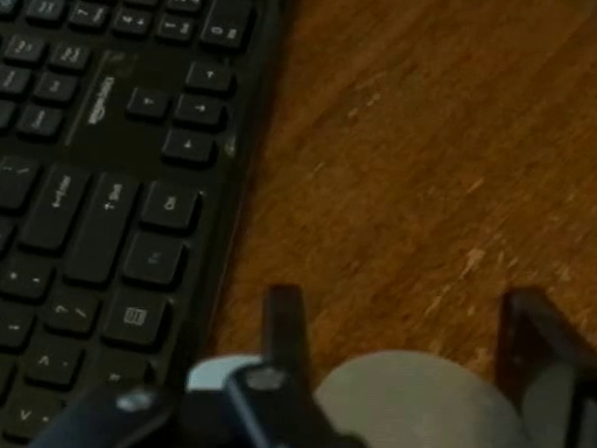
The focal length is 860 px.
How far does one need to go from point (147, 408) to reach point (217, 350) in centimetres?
17.1

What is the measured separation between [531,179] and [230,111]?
0.389 ft

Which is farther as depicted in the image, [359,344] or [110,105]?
[110,105]

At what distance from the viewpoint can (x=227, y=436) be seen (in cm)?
11.8

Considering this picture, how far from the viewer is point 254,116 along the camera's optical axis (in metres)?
0.34

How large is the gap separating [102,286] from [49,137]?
0.07 metres

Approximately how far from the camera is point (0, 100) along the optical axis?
325 mm

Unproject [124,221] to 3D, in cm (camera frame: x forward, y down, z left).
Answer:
(29.4, -0.1, 6.1)

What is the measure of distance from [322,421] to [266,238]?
0.20 metres

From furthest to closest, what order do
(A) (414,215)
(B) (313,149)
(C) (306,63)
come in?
(C) (306,63), (B) (313,149), (A) (414,215)

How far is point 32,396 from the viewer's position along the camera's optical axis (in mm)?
252

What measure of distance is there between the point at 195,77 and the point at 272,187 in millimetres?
56

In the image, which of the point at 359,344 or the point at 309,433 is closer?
the point at 309,433

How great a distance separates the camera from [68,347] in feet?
0.86

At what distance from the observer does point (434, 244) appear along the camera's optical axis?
0.31 m

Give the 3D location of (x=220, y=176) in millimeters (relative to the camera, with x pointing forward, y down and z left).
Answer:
(318, -18, 29)

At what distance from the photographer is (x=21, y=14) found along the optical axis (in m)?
0.36

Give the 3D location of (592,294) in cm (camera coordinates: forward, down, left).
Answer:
(30.0, 2.4, -10.1)

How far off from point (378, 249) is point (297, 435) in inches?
8.26

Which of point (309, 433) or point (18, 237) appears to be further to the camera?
point (18, 237)

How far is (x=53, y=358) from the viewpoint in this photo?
260mm

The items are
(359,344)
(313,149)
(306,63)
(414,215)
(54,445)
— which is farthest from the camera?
(306,63)

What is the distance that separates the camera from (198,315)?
0.918ft
